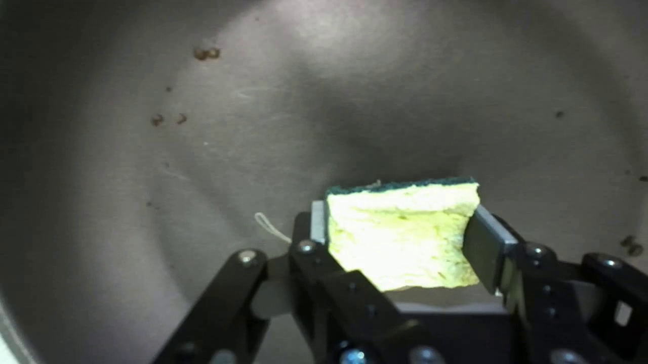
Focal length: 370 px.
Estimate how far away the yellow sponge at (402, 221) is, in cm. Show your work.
Physical size ≈ 4.6 cm
Edge pixels: (401, 182), (406, 288)
Size in pixels = √((406 − 401)² + (288 − 182)²) = 106 px
Distance = focal length × physical size ÷ size in pixels = 370 × 4.6 ÷ 106 = 16.1 cm
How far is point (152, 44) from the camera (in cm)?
14.7
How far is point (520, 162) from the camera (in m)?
0.160
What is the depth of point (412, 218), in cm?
15.2
